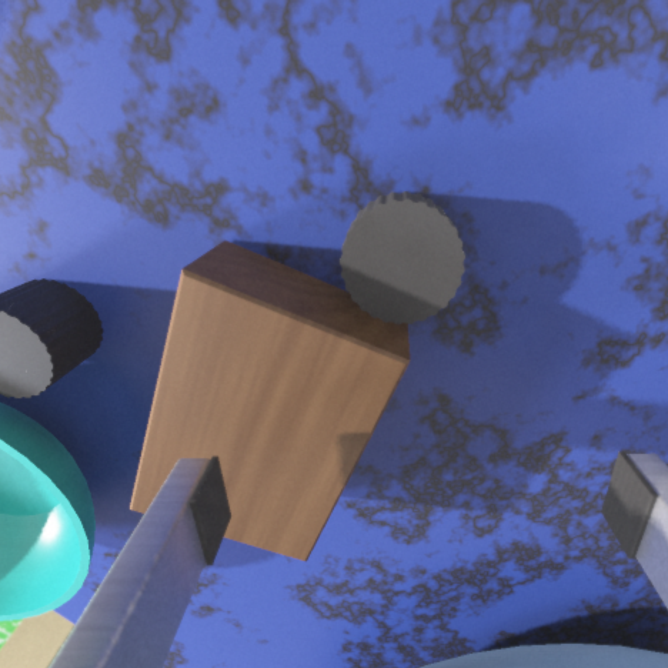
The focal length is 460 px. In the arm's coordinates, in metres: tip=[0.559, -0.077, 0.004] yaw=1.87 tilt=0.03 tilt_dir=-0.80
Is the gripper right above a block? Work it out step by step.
Block: pixel (269, 393)
Spot straight below the gripper: (412, 392)
Offset right in the picture ≈ -0.041 m
Offset up in the picture ≈ 0.019 m
Picture right, in the arm's axes = (cos(yaw), sin(yaw)) = (cos(1.87), sin(1.87)) = (-0.295, 0.956)
Picture up, in the arm's axes = (-sin(yaw), cos(yaw)) = (-0.956, -0.295)
Move = offset right × picture right + offset up × picture up = -0.041 × (-0.295, 0.956) + 0.019 × (-0.956, -0.295) = (-0.006, -0.045) m
Target = tip + move = (0.559, -0.077) + (-0.006, -0.045) = (0.553, -0.122) m
Length of the move = √((-0.006)² + (-0.045)²) = 0.045 m
Lined up (within 0.02 m)? 0.045 ≥ 0.02, so no
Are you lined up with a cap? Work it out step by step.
Cap: pixel (401, 259)
Spot straight below the gripper: (412, 392)
Offset right in the picture ≈ -0.005 m
Offset up in the picture ≈ 0.052 m
Picture right, in the arm's axes = (cos(yaw), sin(yaw)) = (cos(1.87), sin(1.87)) = (-0.295, 0.956)
Picture up, in the arm's axes = (-sin(yaw), cos(yaw)) = (-0.956, -0.295)
Move = offset right × picture right + offset up × picture up = -0.005 × (-0.295, 0.956) + 0.052 × (-0.956, -0.295) = (-0.048, -0.020) m
Target = tip + move = (0.559, -0.077) + (-0.048, -0.020) = (0.511, -0.097) m
Length of the move = √((-0.048)² + (-0.020)²) = 0.052 m
Lined up (within 0.02 m)? 0.052 ≥ 0.02, so no
